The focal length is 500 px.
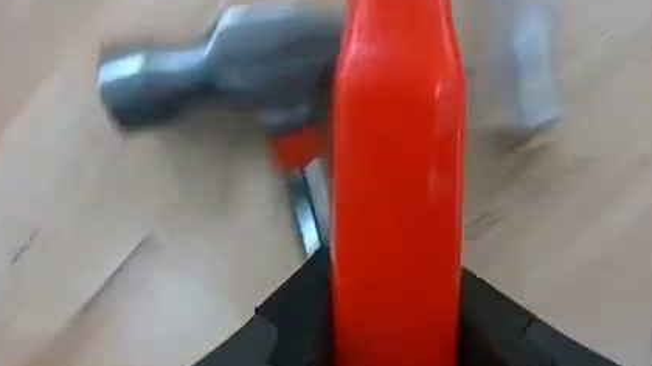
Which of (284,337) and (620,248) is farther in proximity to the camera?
(620,248)

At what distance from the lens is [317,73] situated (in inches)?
4.19

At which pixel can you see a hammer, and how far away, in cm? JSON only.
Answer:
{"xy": [219, 69], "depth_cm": 10.7}

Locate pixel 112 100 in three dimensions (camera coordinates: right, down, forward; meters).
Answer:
(-0.046, -0.018, 0.108)

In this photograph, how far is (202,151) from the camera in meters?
0.126

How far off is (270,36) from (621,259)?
106 mm

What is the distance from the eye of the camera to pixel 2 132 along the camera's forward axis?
0.413 ft

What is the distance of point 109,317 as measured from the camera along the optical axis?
0.454 ft

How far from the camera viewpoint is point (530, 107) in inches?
4.75

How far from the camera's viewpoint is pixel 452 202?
2.88 inches

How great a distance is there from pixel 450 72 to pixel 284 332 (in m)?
0.044

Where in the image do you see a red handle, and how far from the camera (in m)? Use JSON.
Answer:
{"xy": [396, 154], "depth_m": 0.072}

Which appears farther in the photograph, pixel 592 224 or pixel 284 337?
pixel 592 224

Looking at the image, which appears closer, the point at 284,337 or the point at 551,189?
the point at 284,337

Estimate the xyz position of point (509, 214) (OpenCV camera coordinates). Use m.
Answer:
(0.047, 0.008, 0.128)

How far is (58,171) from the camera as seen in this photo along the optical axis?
5.04 inches

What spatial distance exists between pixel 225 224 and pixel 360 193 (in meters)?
0.066

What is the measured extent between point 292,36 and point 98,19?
1.93 inches

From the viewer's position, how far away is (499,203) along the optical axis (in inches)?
5.00
